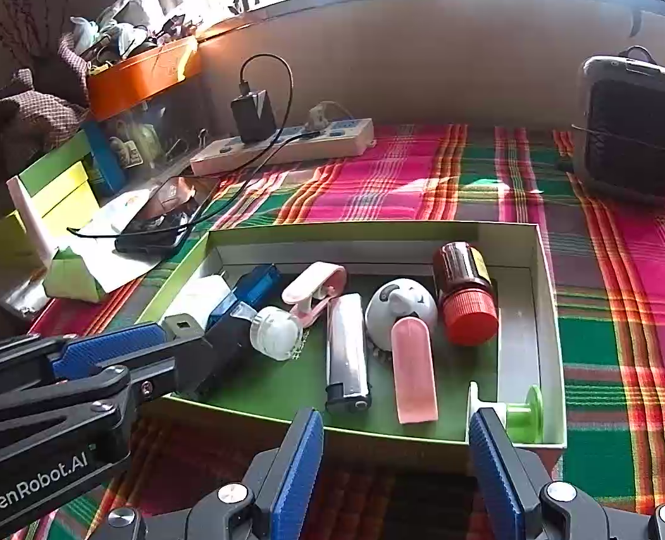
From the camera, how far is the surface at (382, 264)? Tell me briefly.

It's about 26.3 cm away.

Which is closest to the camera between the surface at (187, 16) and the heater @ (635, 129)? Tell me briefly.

The heater @ (635, 129) is the nearer one.

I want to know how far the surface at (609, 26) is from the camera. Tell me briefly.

The camera is 33.2 cm from the surface at (609, 26).

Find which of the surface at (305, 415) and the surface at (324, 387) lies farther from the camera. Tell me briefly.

I think the surface at (324, 387).

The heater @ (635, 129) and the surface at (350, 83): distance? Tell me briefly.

Approximately 41.7 cm.

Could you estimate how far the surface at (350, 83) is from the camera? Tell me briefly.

I'd estimate 55.1 cm.

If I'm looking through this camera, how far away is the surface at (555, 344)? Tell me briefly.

I'd say 14.9 cm.

